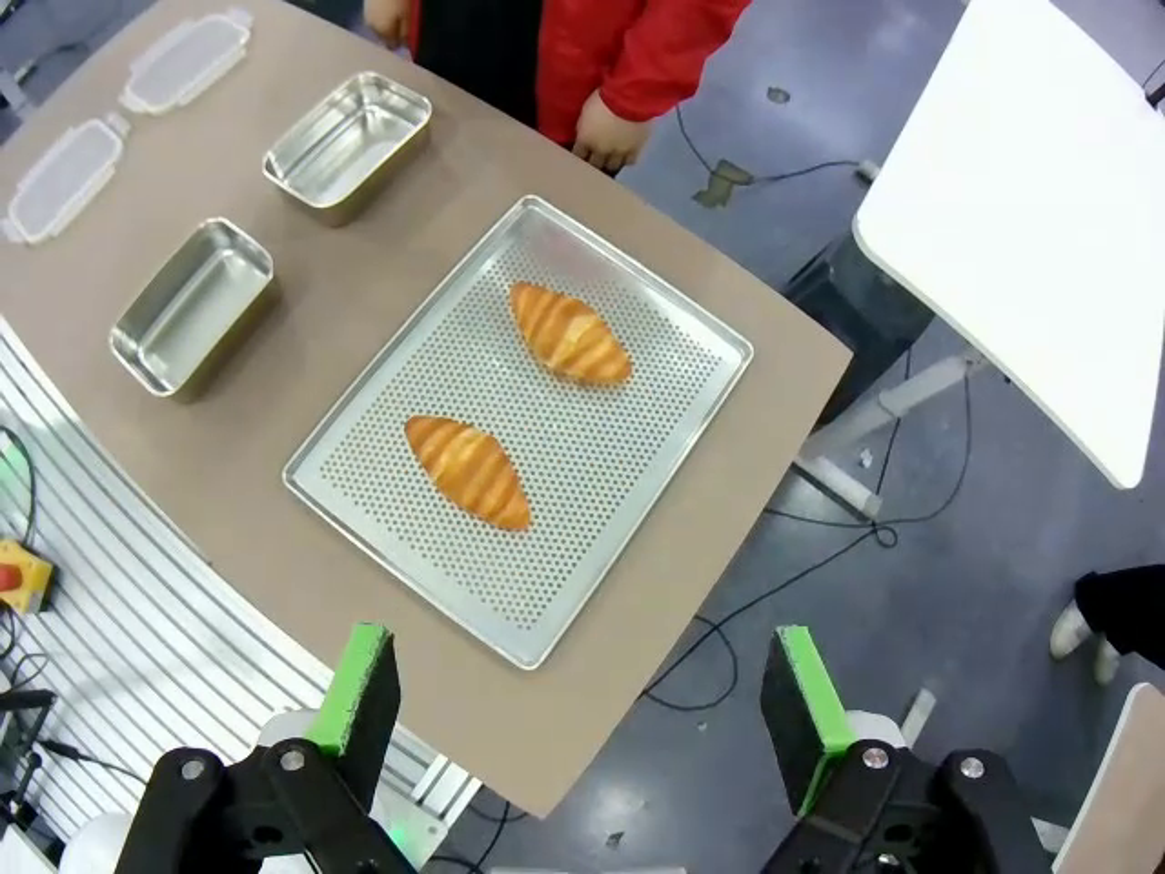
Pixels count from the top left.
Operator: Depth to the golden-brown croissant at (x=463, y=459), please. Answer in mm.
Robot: about 582 mm
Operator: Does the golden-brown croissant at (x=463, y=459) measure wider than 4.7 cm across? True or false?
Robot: true
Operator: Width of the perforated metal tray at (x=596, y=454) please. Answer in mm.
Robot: about 309 mm
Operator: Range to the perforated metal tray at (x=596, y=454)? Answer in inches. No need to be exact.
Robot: about 25 in
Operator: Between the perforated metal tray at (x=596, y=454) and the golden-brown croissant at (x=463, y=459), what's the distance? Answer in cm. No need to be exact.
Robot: about 14 cm
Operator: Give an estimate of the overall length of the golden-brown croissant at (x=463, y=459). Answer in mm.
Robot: about 125 mm
